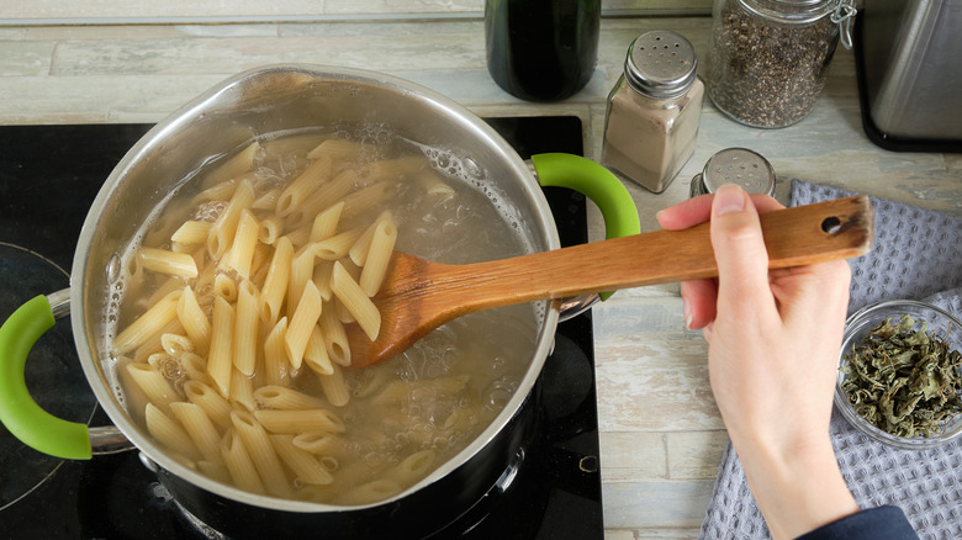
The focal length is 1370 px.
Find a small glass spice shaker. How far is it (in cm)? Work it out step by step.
Location: (654, 111)
Edges: (640, 184), (669, 31)
Apparent size = sqrt((669 - 640)^2 + (184 - 31)^2) = 156 px
Real size: about 8.3 cm
Distance = focal length * real size / apparent size = 1370 * 8.3 / 156 = 72.9 cm
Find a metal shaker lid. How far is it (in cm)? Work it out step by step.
Location: (735, 173)
Edges: (692, 179), (773, 170)
Apparent size = sqrt((773 - 692)^2 + (179 - 170)^2) = 81 px
Real size: about 4.3 cm
Distance = focal length * real size / apparent size = 1370 * 4.3 / 81 = 72.7 cm
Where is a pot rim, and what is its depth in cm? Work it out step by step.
Location: (196, 112)
Edges: (78, 349), (540, 194)
Apparent size = sqrt((540 - 78)^2 + (349 - 194)^2) = 487 px
Real size: about 22.6 cm
Distance = focal length * real size / apparent size = 1370 * 22.6 / 487 = 63.6 cm
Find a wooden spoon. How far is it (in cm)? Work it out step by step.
Location: (595, 270)
Edges: (347, 329), (872, 218)
Apparent size = sqrt((872 - 347)^2 + (329 - 218)^2) = 537 px
Real size: about 23.9 cm
Distance = focal length * real size / apparent size = 1370 * 23.9 / 537 = 61.0 cm
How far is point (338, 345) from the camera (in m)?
0.68
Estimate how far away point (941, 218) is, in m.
0.73
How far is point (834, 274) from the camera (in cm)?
59.0
